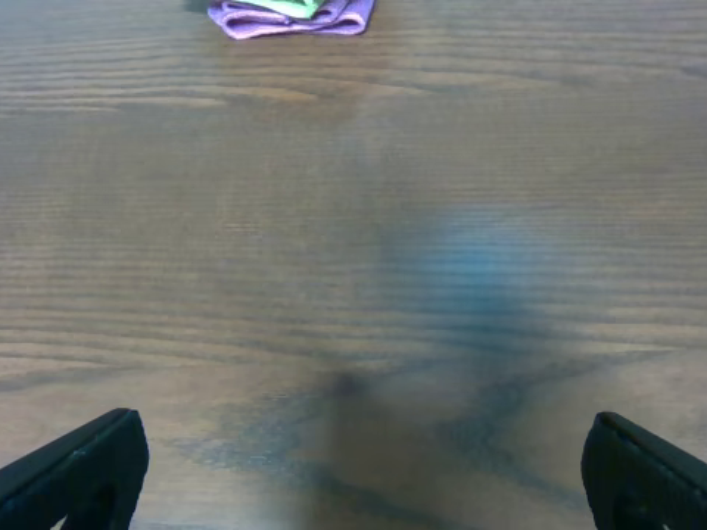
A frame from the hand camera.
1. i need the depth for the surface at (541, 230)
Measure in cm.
About 25.2 centimetres
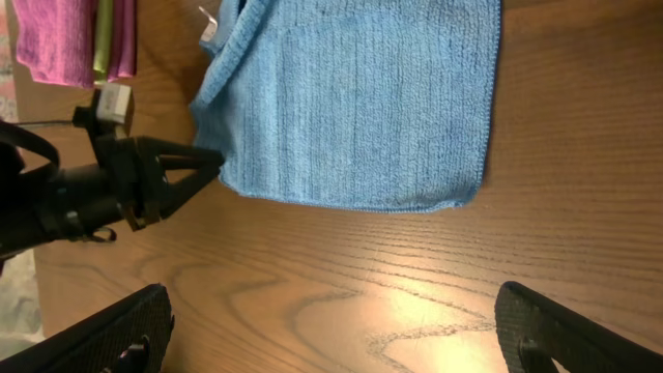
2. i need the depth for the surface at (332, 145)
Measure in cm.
About 28.0 centimetres
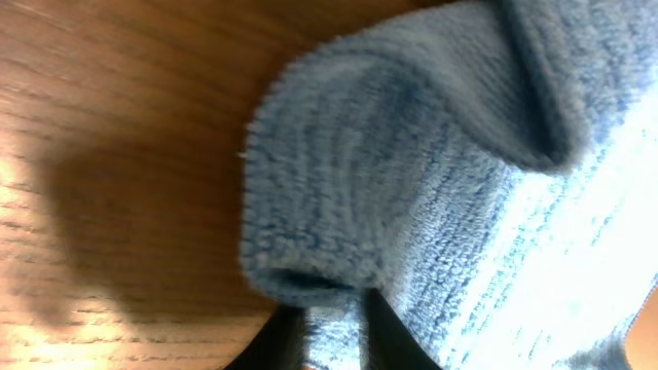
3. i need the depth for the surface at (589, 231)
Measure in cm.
About 15.4 centimetres
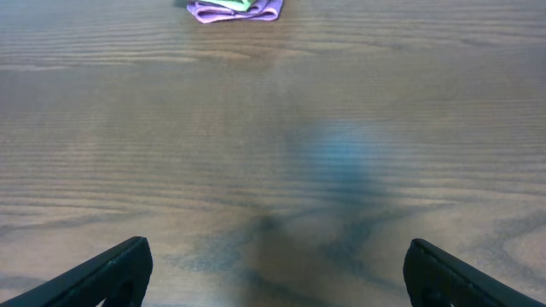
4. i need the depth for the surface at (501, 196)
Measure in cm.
About 21.7 centimetres
